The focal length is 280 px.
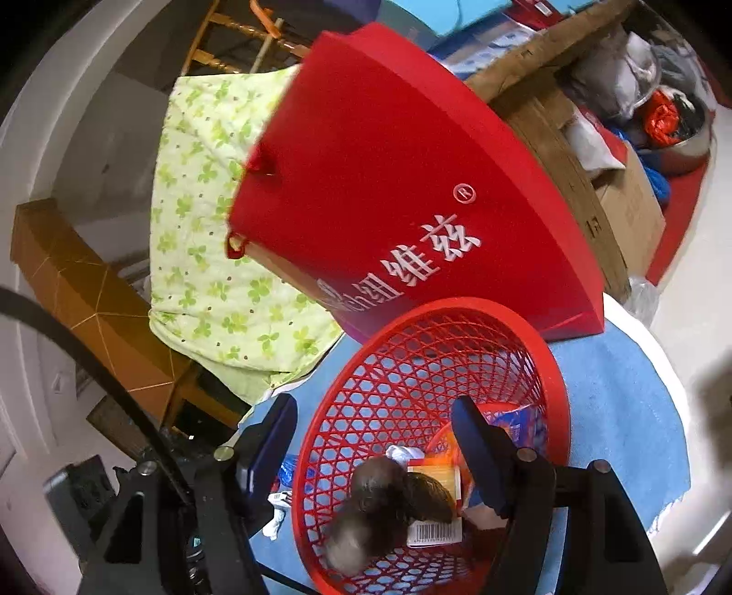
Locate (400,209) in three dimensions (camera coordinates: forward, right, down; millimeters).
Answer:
(182, 20, -77)

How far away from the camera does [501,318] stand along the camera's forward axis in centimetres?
16.1

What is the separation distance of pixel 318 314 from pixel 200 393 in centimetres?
73.5

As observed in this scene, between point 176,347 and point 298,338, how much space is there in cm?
72.2

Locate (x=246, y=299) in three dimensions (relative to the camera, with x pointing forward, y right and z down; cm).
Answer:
(112.4, -53.1, -9.8)

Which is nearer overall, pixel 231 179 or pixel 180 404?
pixel 231 179

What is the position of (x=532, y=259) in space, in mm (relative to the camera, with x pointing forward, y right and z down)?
(181, 120, -47)

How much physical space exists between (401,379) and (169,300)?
1348mm

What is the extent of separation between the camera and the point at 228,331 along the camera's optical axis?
1.15 metres

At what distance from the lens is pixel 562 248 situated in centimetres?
16.6

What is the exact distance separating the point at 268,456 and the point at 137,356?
1.44m

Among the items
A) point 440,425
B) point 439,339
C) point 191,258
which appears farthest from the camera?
point 191,258

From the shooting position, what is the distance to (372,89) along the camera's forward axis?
11.9 cm

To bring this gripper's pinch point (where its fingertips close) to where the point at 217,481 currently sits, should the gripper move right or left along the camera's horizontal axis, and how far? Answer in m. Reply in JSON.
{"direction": "left", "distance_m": 0.044}

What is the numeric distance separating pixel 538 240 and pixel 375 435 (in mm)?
245

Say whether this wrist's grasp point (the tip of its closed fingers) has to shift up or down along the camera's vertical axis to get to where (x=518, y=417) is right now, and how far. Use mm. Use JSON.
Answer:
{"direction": "down", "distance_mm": 38}

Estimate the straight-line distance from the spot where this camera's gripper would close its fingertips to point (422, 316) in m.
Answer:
0.12

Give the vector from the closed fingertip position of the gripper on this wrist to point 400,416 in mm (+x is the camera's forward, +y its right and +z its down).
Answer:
(171, 33, 69)

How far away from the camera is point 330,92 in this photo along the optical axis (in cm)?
12.3

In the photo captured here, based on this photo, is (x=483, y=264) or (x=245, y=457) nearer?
(x=245, y=457)

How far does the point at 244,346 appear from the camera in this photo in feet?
3.65

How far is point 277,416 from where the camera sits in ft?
0.32

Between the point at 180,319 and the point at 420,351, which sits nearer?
the point at 420,351

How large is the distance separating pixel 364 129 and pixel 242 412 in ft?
4.62

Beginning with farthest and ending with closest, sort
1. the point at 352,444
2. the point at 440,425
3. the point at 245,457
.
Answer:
1. the point at 440,425
2. the point at 352,444
3. the point at 245,457

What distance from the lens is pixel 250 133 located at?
589mm

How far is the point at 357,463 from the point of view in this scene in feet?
0.88
